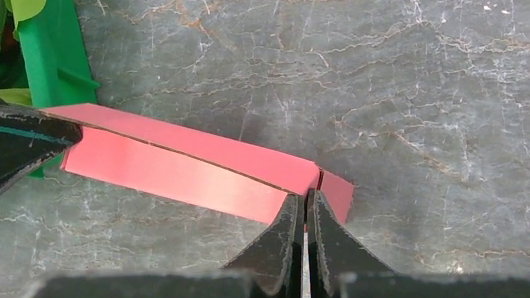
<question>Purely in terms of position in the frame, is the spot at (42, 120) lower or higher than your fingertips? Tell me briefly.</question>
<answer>In the frame, the spot at (42, 120) appears higher than the fingertips.</answer>
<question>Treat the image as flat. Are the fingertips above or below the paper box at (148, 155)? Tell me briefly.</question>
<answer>In the image, the fingertips are below the paper box at (148, 155).</answer>
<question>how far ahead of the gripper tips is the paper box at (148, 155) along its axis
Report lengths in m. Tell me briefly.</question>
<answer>It's 0.026 m.</answer>
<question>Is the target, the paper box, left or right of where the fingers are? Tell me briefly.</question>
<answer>Looks like left.</answer>
